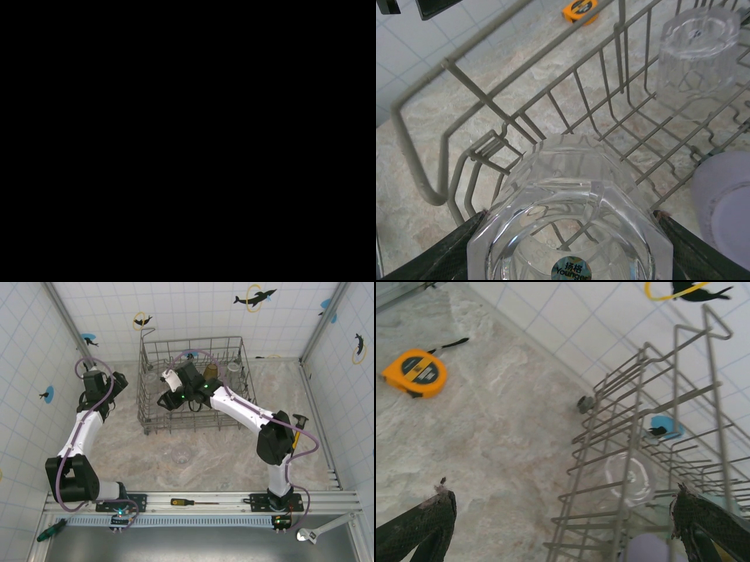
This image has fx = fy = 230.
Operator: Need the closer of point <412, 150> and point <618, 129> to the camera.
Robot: Point <412, 150>.
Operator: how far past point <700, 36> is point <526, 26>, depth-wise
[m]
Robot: Roughly 0.272 m.
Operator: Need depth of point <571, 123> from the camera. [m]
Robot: Roughly 0.359 m.
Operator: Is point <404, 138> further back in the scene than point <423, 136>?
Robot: No.
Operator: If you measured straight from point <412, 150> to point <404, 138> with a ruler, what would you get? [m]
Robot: Roughly 0.009 m.
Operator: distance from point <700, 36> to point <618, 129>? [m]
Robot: Roughly 0.157 m.
